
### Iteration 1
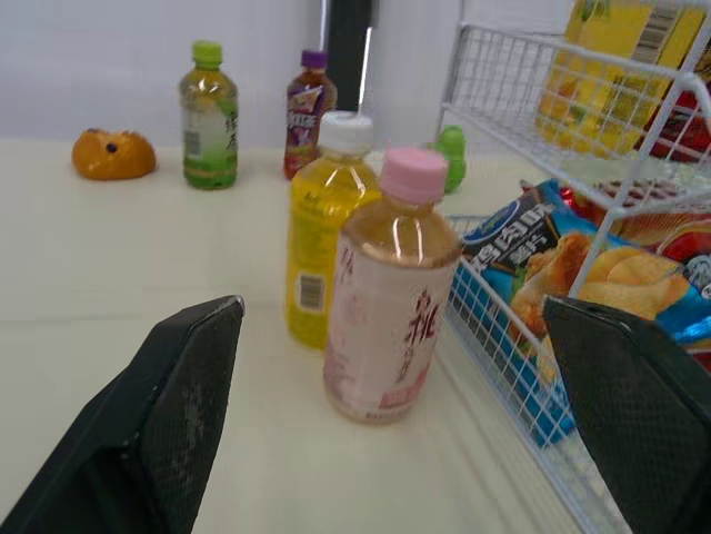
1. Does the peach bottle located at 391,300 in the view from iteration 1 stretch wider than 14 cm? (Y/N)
N

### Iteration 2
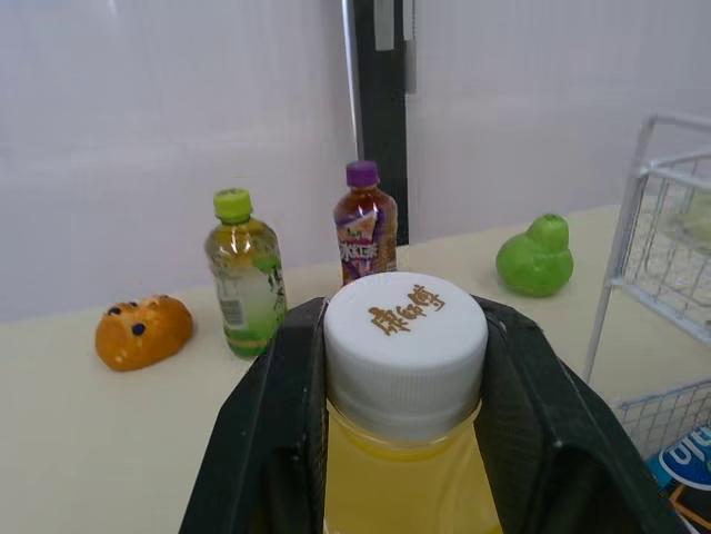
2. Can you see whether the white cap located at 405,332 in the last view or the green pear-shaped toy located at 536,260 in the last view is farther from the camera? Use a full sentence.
Checking the white cap located at 405,332 in the last view against the green pear-shaped toy located at 536,260 in the last view, the farther from the camera turns out to be the green pear-shaped toy.
